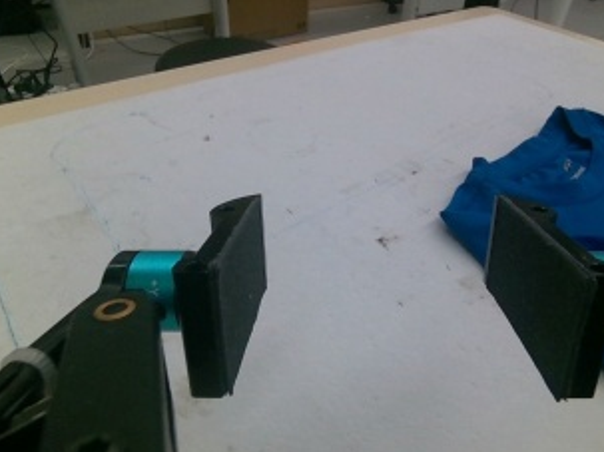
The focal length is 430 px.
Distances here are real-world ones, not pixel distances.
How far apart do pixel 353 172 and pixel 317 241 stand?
7.3 cm

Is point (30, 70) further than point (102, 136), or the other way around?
point (30, 70)

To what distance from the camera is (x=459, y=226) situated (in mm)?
236

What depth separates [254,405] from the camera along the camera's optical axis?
0.563 ft

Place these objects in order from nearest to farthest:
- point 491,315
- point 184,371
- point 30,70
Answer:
point 184,371, point 491,315, point 30,70

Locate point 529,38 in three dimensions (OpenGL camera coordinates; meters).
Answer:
(0.291, 0.240, -0.527)

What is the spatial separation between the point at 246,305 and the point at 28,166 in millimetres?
259

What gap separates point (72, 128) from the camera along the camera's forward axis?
0.326 metres

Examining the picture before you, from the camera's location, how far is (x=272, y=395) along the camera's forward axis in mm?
175

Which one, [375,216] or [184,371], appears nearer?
[184,371]

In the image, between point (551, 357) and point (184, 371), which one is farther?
point (184, 371)

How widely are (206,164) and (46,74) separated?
5.751ft

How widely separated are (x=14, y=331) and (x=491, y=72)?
449 mm

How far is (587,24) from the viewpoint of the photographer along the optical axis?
2820 mm

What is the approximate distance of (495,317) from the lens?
0.666 ft

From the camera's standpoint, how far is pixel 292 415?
168 millimetres

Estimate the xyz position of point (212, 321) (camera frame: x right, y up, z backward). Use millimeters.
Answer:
(-16, -17, -78)

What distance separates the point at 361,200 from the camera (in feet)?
0.886

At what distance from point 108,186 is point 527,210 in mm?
249

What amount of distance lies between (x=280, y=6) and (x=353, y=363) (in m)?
2.412

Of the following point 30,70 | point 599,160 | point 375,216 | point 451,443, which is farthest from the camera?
point 30,70

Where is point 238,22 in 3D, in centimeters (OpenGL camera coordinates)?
(-31.4, 101.3, -217.7)

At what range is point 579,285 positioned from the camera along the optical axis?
7.1 centimetres
